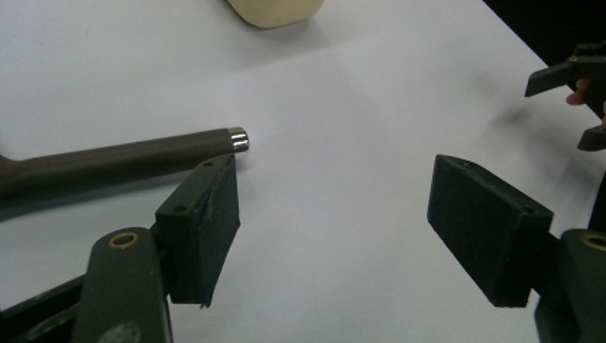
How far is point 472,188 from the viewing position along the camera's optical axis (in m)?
0.09

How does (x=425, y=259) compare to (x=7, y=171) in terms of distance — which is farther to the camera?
(x=425, y=259)

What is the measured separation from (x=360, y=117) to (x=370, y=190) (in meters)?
0.06

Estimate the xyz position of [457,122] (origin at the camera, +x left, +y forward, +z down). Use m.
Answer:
(-0.152, 0.308, -0.048)

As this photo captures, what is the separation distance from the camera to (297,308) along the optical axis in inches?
6.48

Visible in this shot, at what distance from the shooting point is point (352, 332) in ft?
0.56

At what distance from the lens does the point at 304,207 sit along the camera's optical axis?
194 millimetres

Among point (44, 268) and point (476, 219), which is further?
point (44, 268)

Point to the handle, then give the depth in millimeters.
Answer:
[126,162], 147 millimeters

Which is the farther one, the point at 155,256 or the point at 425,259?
the point at 425,259

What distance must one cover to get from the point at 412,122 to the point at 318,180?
12.2 cm

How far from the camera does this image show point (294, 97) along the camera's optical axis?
231mm

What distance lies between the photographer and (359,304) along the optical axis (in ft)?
0.59

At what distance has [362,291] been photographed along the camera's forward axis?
7.26 inches

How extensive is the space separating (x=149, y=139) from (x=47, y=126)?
50 millimetres

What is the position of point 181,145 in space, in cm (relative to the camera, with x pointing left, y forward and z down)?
(6.2, 15.9, -1.3)

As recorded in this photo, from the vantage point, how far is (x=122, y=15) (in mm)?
201

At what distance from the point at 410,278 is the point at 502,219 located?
0.14 m
